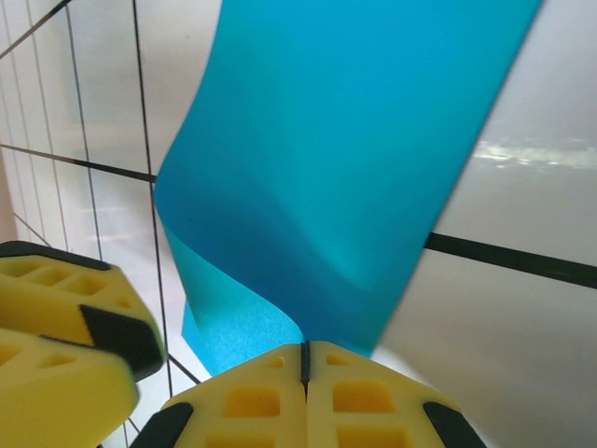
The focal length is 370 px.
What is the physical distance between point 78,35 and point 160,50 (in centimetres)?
10.8

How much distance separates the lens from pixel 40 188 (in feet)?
1.245

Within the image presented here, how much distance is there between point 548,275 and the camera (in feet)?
0.222

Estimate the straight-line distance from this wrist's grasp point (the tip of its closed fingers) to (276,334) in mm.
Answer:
36

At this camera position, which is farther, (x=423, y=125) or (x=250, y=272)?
(x=250, y=272)

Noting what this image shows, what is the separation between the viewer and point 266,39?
108 millimetres

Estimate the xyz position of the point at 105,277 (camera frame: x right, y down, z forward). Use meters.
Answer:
(-0.062, 0.016, 0.119)

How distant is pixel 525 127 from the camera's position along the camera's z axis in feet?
0.217

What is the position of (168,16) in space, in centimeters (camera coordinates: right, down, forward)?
(-5.2, -8.4, 14.5)

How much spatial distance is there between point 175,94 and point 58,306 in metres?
0.093

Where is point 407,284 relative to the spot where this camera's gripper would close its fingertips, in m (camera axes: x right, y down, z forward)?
(0.024, -0.021, -0.003)

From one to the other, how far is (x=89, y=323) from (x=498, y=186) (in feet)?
0.357

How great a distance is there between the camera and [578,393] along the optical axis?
0.068m

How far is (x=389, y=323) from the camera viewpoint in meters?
0.095

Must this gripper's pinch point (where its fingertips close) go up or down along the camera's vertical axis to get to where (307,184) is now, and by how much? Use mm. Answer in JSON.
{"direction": "up", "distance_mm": 47}

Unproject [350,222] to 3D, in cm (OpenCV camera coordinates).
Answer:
(1.4, -0.1, 9.8)

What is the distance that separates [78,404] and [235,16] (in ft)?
0.378

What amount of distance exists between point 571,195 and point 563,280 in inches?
0.61

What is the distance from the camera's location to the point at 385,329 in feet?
0.317

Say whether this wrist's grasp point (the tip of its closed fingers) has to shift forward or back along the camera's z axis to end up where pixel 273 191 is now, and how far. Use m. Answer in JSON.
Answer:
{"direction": "forward", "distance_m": 0.024}

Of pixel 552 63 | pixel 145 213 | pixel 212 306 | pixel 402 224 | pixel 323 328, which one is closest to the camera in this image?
pixel 552 63

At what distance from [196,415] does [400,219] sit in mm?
59

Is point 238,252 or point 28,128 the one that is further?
point 28,128

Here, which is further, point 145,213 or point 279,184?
point 145,213

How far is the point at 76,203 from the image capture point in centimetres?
29.1

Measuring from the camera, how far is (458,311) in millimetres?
81

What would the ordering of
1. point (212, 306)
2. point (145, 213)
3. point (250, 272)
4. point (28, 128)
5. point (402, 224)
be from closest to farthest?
point (402, 224), point (250, 272), point (212, 306), point (145, 213), point (28, 128)
